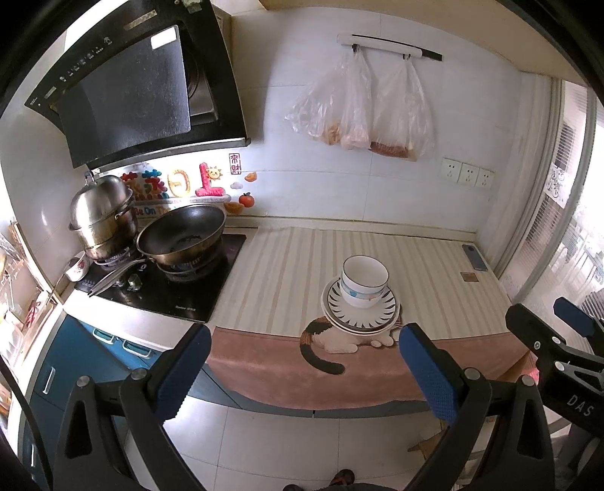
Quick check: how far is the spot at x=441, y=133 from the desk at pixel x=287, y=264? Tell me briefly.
Straight line: 70.7 centimetres.
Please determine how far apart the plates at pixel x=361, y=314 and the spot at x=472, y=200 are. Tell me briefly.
Best guess: 68.7 centimetres.
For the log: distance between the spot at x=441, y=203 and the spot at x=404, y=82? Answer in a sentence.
The distance is about 48.8 centimetres.
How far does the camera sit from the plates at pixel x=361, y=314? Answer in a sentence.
It's roughly 56.8 centimetres from the lens.
